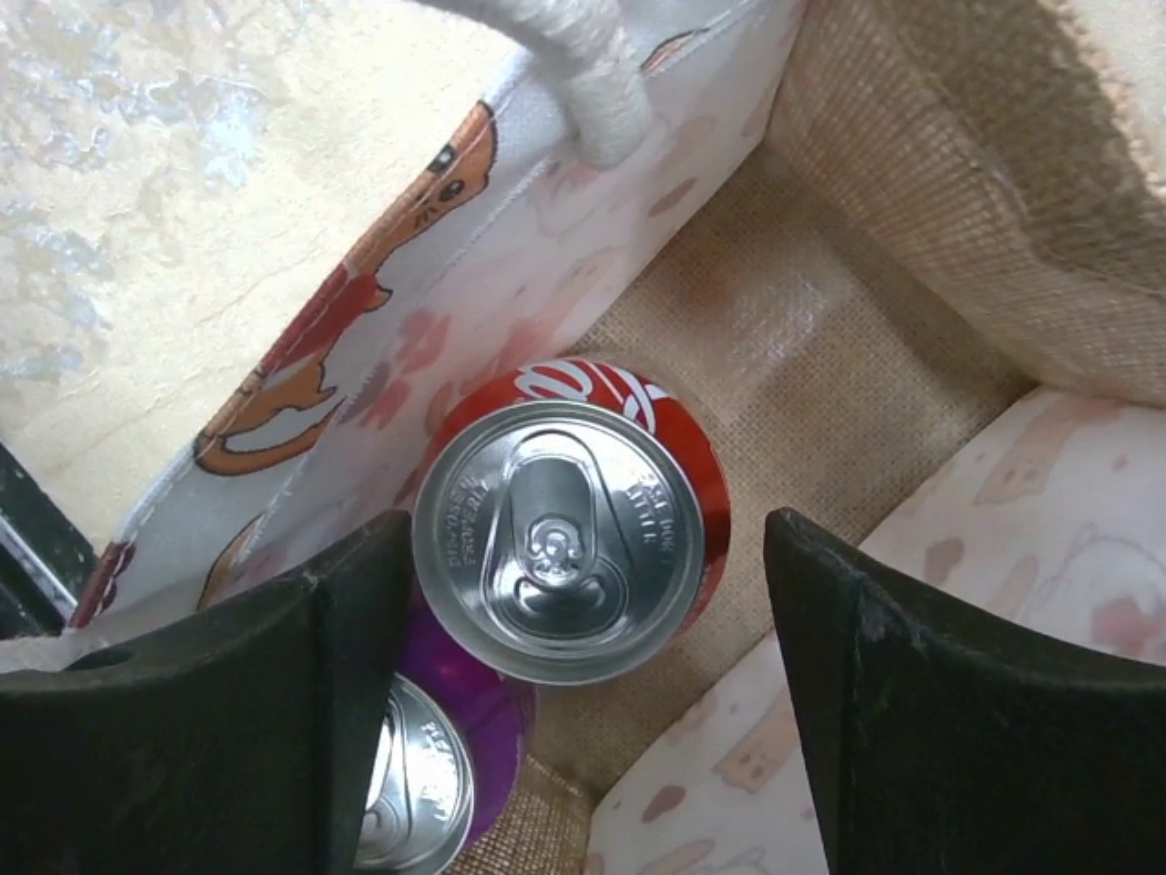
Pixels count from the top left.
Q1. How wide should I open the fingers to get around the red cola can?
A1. Roughly 58 millimetres.

